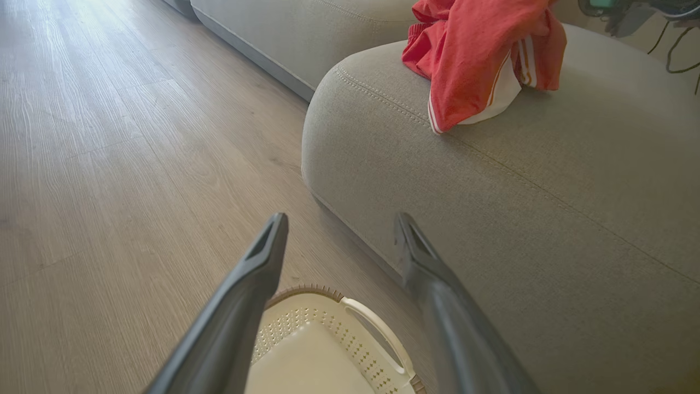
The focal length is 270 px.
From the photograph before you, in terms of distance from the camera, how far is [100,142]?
26.90 inches

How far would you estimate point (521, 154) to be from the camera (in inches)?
10.86

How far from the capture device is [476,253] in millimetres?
301

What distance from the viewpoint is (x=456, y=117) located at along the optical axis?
0.890 feet

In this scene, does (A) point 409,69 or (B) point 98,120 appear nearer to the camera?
(A) point 409,69

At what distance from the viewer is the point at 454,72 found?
259mm

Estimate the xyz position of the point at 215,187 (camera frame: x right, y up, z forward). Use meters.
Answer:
(-0.313, 0.001, 0.631)

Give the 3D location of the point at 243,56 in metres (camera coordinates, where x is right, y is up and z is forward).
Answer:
(-0.453, 0.573, 1.147)

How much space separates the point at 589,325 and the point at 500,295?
3.22 inches

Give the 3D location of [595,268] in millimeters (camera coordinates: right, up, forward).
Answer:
(231, -75, 238)

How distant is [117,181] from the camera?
23.85 inches

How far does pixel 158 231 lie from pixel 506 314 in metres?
0.616

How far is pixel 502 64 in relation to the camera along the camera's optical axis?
0.856 feet

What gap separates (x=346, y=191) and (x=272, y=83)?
0.765m

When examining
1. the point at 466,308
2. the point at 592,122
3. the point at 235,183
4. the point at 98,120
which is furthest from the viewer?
the point at 98,120

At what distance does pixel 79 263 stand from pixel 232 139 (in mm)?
436

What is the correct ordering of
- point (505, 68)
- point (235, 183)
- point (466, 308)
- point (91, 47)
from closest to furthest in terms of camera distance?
point (466, 308)
point (505, 68)
point (235, 183)
point (91, 47)

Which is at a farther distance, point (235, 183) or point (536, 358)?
point (235, 183)

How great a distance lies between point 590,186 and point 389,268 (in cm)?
29.3

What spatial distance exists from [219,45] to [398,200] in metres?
1.253

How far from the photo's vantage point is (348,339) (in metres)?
0.362

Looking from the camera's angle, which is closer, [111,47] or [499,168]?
[499,168]

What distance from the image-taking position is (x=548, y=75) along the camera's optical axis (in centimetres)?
29.7
